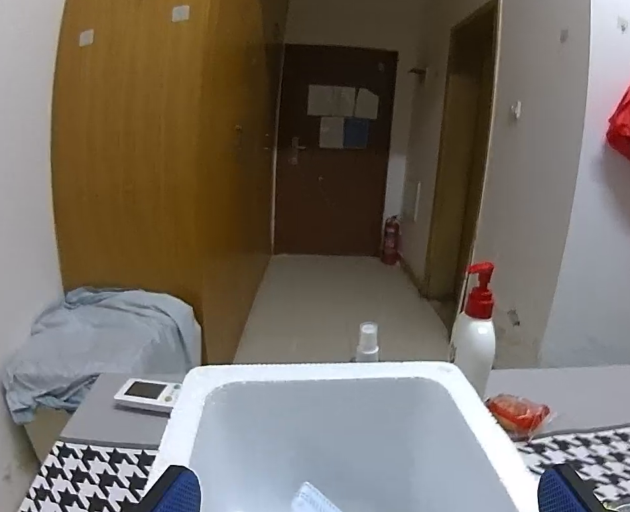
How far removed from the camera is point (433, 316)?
8.658 ft

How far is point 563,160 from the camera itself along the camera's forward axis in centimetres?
127.4

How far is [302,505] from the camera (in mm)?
192

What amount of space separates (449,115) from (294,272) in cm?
176.5

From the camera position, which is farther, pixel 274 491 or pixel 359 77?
pixel 359 77

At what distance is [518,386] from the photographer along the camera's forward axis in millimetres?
493

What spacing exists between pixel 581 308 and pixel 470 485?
4.799 ft

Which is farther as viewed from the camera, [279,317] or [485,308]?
[279,317]

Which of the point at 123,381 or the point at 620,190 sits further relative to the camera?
the point at 620,190

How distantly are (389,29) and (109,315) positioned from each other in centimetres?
348.1

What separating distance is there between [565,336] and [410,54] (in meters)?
3.114

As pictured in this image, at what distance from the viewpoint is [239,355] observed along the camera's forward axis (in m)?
2.068

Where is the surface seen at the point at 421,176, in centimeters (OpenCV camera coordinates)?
(83.3, -66.3, 319.4)

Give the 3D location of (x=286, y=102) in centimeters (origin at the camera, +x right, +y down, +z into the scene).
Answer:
(-29.6, -144.6, 363.4)

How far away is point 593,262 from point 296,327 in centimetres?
167.1

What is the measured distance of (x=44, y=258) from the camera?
1.260 metres

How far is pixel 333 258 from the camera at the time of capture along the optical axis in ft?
12.809

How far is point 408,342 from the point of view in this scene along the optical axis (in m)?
2.263

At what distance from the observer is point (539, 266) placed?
1.418m

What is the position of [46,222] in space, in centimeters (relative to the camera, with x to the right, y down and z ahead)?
(-98.5, -18.0, 126.7)

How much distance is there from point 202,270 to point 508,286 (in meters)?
1.284

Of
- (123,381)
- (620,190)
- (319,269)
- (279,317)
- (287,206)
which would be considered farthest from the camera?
(287,206)

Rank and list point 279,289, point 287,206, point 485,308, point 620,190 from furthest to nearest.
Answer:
point 287,206 > point 279,289 > point 620,190 > point 485,308
